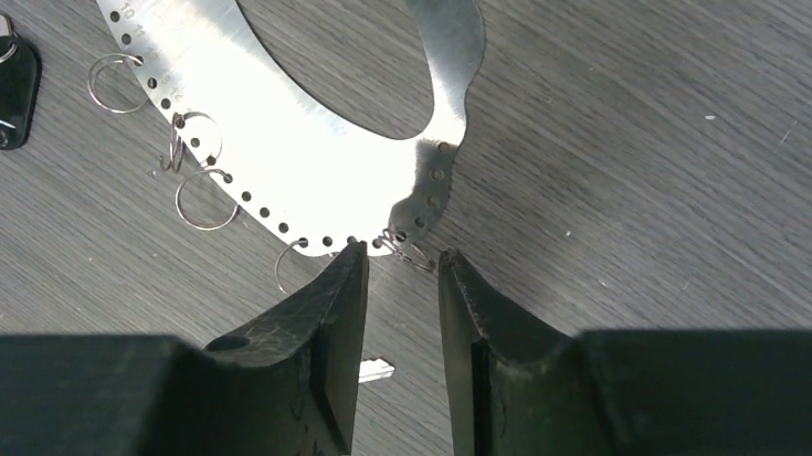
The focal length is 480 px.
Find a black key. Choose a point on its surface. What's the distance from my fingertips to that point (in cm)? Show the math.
Where the fingertips would meet: pixel (401, 256), depth ≈ 14.9 cm
Black key: pixel (11, 76), depth ≈ 19.5 cm
Forward = object depth − fingertip depth = 19.5 − 14.9 = 4.6 cm
Right of the fingertips ≈ -16.2 cm
Down from the fingertips ≈ -6.8 cm
Total distance = √(forward² + right² + down²) = √(4.6² + (-16.2)² + (-6.8)²) = 18.2 cm
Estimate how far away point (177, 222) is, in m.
0.196
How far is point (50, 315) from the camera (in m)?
0.217
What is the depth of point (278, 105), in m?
0.178
